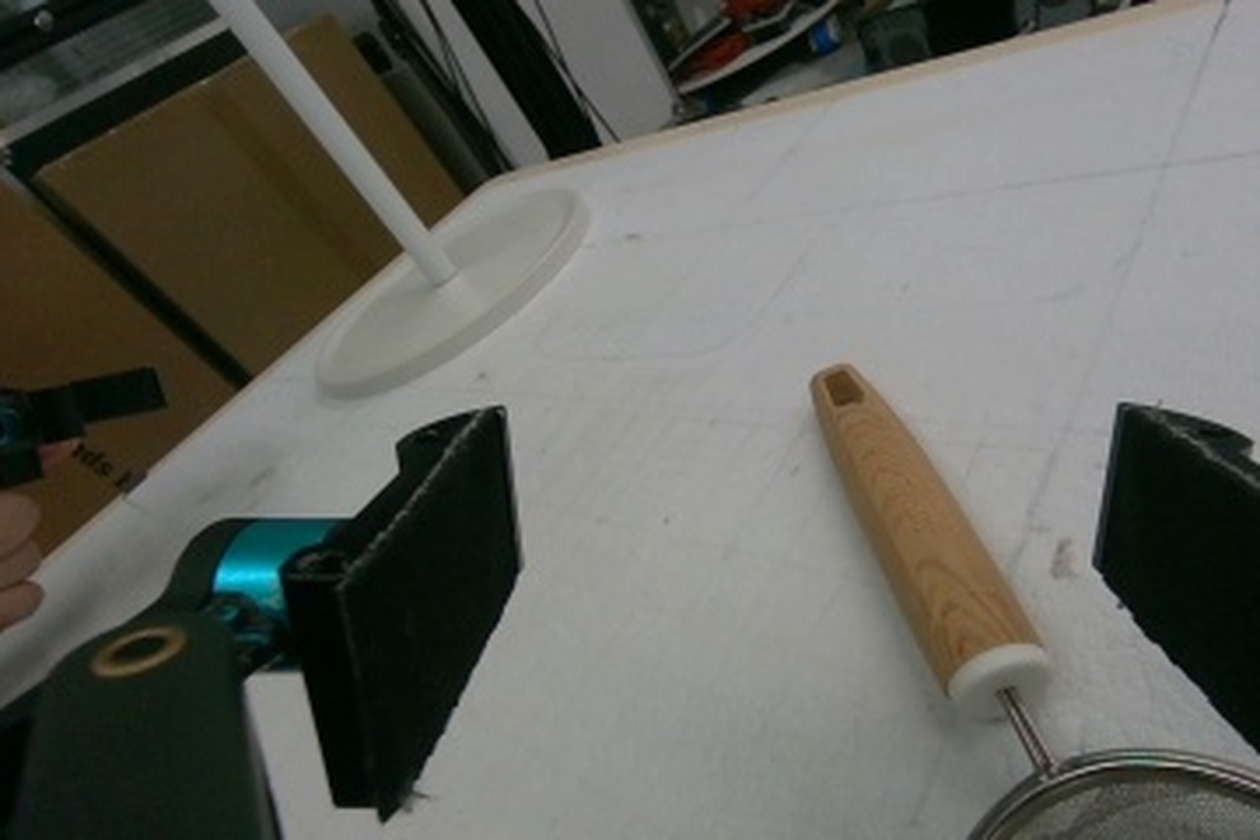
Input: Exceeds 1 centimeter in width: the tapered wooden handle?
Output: yes
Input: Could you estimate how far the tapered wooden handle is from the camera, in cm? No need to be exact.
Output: approximately 15 centimeters
